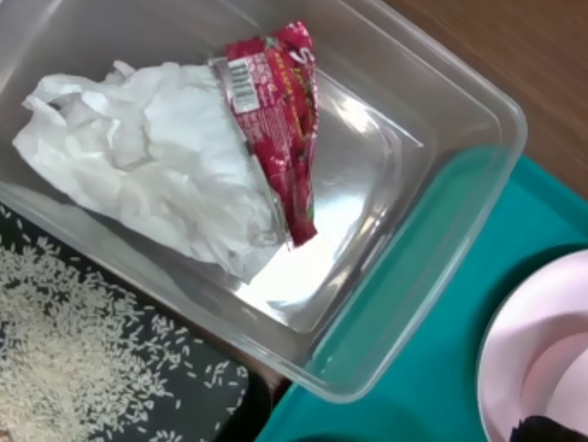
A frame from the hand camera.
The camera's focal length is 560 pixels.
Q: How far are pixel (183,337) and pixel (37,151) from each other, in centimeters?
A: 15.3 centimeters.
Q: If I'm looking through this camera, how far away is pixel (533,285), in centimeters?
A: 40.6 centimeters.
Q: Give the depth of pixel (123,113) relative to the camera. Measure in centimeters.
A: 33.2 centimeters.
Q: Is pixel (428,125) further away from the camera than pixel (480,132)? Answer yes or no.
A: Yes.
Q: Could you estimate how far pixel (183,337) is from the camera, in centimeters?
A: 37.5 centimeters.
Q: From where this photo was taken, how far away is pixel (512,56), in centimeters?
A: 42.0 centimeters.
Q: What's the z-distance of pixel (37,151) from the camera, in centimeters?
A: 31.9 centimeters.
